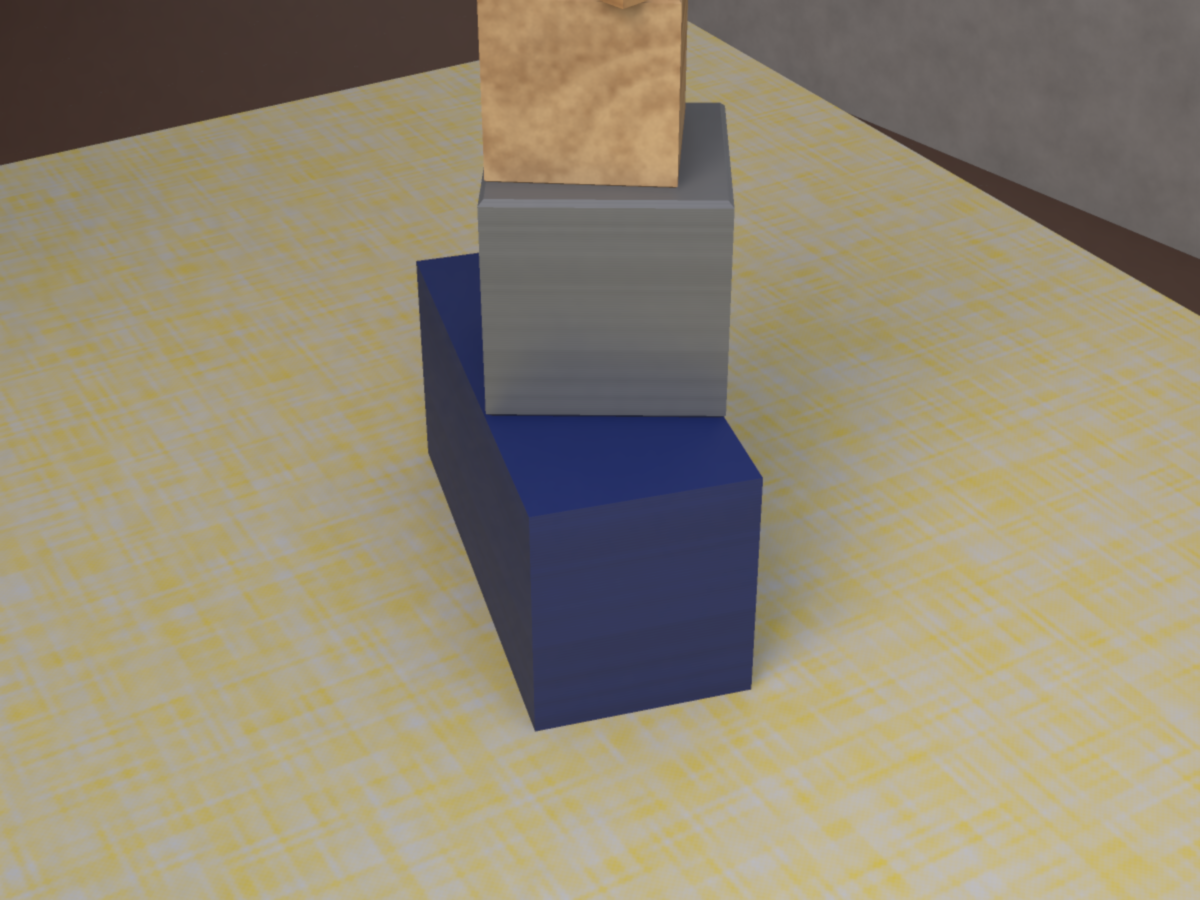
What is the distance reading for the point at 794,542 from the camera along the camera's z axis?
1.423 ft

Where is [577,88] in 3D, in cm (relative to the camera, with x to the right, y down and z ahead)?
(-0.4, -6.6, 34.7)

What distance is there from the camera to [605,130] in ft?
1.153

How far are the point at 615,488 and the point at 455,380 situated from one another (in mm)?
64

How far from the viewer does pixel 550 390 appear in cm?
37.5

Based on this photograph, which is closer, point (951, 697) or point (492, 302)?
point (492, 302)

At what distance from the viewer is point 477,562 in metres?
0.417

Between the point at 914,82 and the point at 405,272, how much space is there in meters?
2.264

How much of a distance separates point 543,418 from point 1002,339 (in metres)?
0.180

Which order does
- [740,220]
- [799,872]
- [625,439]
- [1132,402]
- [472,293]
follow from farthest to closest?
[740,220]
[1132,402]
[472,293]
[625,439]
[799,872]

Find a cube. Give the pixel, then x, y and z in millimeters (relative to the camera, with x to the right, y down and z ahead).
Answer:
(611, 289), at (2, -31, 362)

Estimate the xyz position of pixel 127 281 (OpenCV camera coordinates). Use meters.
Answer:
(-0.135, -0.048, 0.539)

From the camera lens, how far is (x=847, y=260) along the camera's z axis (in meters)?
0.549

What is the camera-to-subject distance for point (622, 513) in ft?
1.170

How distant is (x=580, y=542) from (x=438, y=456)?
99 millimetres

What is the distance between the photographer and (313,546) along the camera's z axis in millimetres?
433

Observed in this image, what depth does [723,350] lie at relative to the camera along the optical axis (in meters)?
0.369

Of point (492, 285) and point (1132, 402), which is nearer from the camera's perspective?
point (492, 285)
